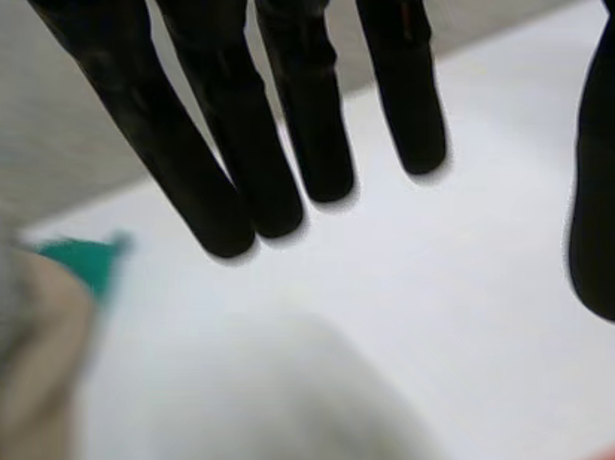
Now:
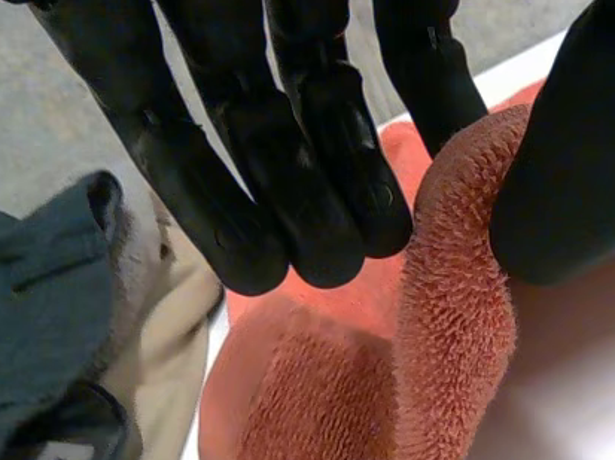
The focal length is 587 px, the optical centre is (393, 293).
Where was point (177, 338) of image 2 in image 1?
[37, 410]
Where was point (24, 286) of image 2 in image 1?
out of view
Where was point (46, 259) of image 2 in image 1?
out of view
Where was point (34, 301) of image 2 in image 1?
out of view
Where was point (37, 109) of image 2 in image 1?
out of view
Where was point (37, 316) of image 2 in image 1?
out of view
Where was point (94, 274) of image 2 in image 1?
out of view
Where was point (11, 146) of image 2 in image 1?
out of view
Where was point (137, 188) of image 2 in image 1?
out of view
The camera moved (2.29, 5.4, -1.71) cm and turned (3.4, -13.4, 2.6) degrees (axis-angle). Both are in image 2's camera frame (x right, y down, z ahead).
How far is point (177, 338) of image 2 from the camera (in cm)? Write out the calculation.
Same point in image 1: (37, 410)
Lens distortion: small
Without the rotation = (37, 410) rotated by (-3.4, 13.4, -2.6) degrees = (206, 445)
Disparity in y = 445 - 338 = 107 px
Pixels from centre = 445 - 293 = 152 px
Depth = (focal length * move down - pixels from centre * move ahead) / disparity = (587 * 5.4 - 152 * (-1.71)) / 107 = (3169.8 - (-259.92)) / 107 = 3429.72 / 107 = 32.1 cm
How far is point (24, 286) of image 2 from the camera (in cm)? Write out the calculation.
Same point in image 1: out of view, so can't triangulate
Depth by eye ≈ 28.9 cm
